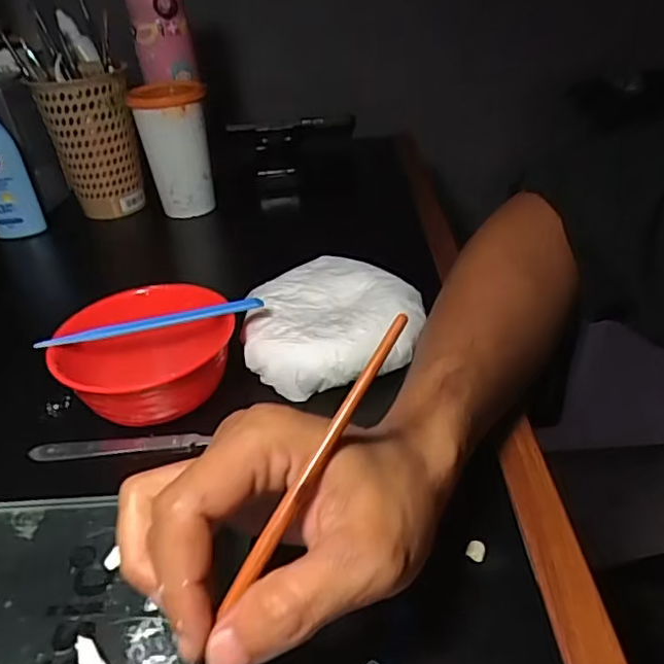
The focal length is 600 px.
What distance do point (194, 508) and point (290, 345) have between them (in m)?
0.191

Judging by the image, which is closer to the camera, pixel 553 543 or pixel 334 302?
pixel 553 543

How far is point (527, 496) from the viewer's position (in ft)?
1.012

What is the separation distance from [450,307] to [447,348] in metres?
0.035

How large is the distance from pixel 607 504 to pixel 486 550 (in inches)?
39.70

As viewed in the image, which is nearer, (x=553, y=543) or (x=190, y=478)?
(x=190, y=478)

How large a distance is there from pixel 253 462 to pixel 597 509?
113.2cm

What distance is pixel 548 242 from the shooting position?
353 mm

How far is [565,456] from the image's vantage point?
1327 mm

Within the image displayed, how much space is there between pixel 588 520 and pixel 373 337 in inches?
38.54

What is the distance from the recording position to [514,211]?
36.5cm

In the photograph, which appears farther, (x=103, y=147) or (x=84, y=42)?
(x=84, y=42)

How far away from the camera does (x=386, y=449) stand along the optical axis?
0.242 metres

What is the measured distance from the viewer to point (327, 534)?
0.690ft

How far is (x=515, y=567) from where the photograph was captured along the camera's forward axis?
281 mm

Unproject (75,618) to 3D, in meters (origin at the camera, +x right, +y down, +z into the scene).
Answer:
(-0.115, 0.128, 0.272)

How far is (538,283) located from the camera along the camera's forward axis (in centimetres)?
34.7

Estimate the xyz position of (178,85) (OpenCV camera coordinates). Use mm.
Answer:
(-155, -249, 610)

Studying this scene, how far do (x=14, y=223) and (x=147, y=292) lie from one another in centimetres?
30.3

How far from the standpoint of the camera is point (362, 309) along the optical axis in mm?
406

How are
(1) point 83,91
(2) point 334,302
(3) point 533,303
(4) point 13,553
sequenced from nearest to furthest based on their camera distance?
1. (4) point 13,553
2. (3) point 533,303
3. (2) point 334,302
4. (1) point 83,91

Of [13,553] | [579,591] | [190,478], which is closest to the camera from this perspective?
[190,478]

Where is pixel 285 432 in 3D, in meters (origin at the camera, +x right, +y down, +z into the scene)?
(-0.017, 0.037, 0.221)
